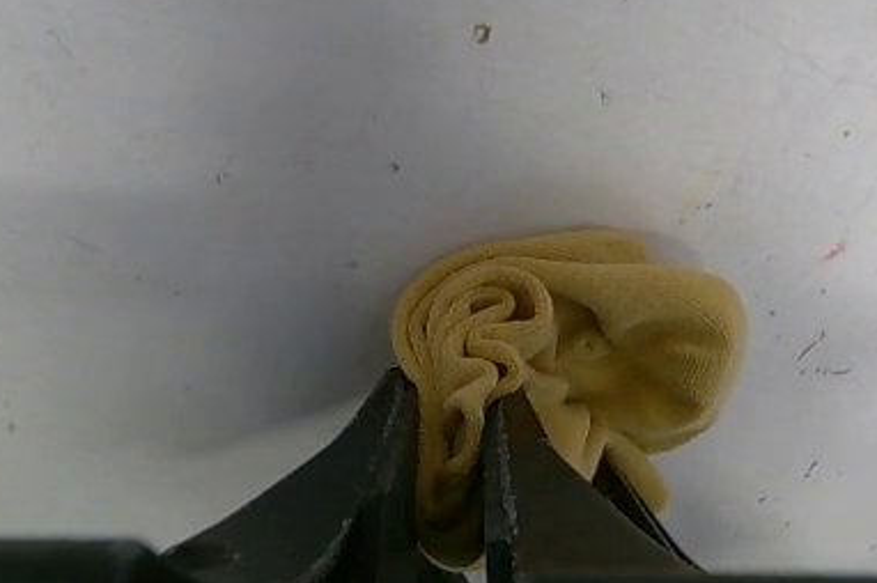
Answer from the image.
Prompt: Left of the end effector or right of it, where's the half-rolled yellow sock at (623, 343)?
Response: right

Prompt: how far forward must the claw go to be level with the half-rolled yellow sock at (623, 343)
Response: about 12 millimeters

